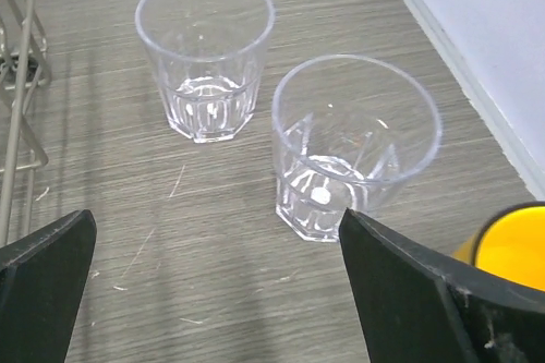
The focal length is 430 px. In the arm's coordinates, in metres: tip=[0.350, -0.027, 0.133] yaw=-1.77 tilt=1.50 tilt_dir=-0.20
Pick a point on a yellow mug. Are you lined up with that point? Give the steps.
Yellow mug: at (524, 245)
Spot straight below the gripper: (220, 321)
Error right in the picture: about 0.147 m
Error up in the picture: about 0.016 m
Picture right, in the arm's axes = (cos(yaw), sin(yaw)) = (cos(-1.77), sin(-1.77)) = (-0.198, -0.980)
Picture up, in the arm's axes = (-sin(yaw), cos(yaw)) = (0.980, -0.198)
Move = error right * picture right + error up * picture up = 0.147 * (-0.198, -0.980) + 0.016 * (0.980, -0.198) = (-0.013, -0.147) m
Target = tip + move = (0.350, -0.027) + (-0.013, -0.147) = (0.337, -0.174) m
Distance to move = sqrt((-0.013)^2 + (-0.147)^2) = 0.148 m
Lined up (within 0.02 m)? 0.148 >= 0.02, so no
